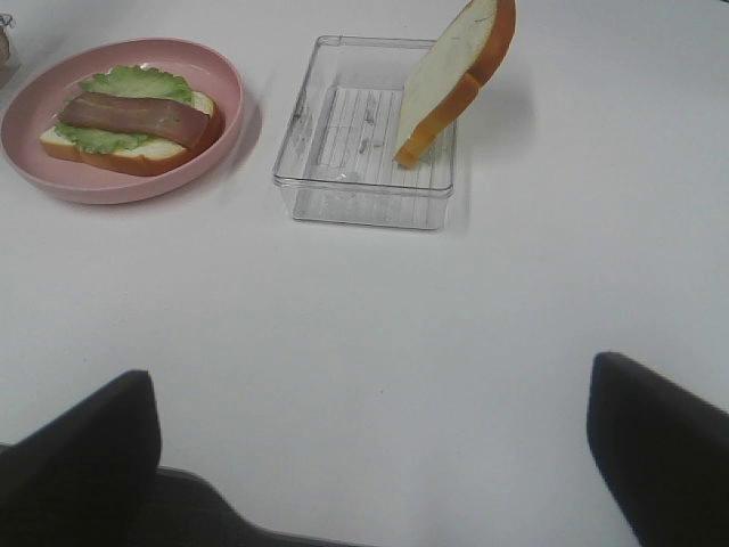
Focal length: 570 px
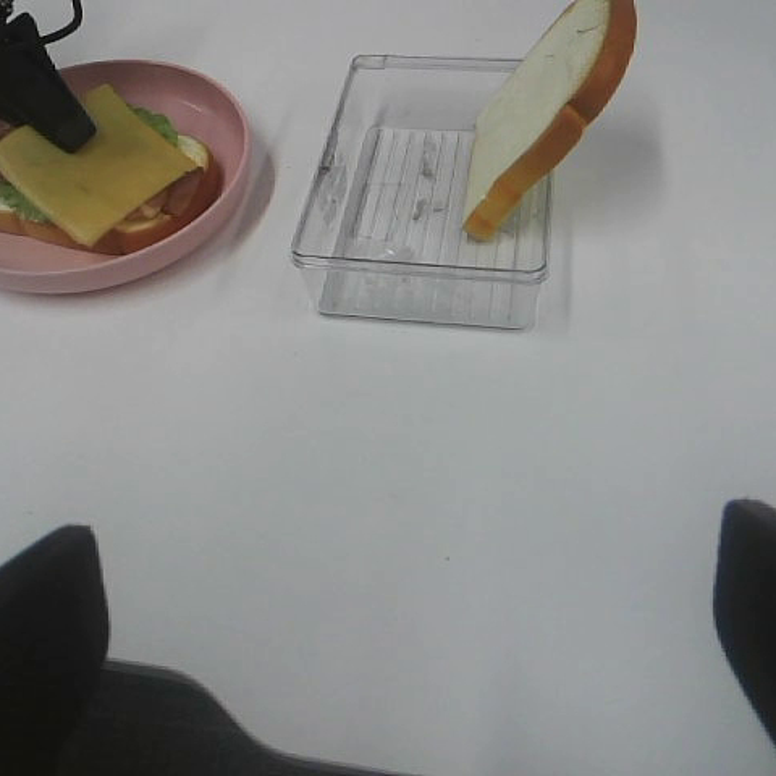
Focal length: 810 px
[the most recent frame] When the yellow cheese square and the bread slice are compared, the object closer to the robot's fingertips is the bread slice.
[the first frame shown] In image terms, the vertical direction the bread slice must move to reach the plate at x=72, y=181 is down.
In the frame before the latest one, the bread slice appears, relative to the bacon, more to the right.
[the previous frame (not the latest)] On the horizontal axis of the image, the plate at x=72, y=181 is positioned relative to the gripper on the left.
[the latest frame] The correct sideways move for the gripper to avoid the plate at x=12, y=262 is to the right.
